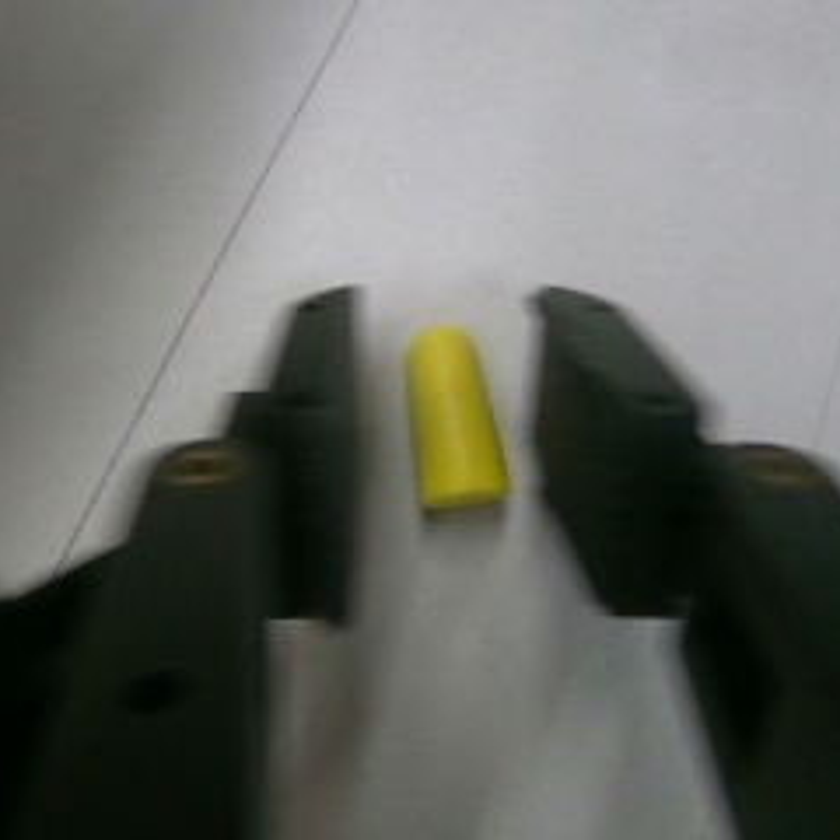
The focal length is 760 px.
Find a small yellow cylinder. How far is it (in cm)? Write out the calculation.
Pixel: (453, 421)
Opposite edges: (436, 326), (467, 509)
Apparent size = sqrt((467 - 436)**2 + (509 - 326)**2) = 186 px
Actual size ~ 2.5 cm
Distance = focal length * actual size / apparent size = 760 * 2.5 / 186 = 10.2 cm
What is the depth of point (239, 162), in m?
0.117
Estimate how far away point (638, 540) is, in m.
0.076
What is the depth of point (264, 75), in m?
0.121
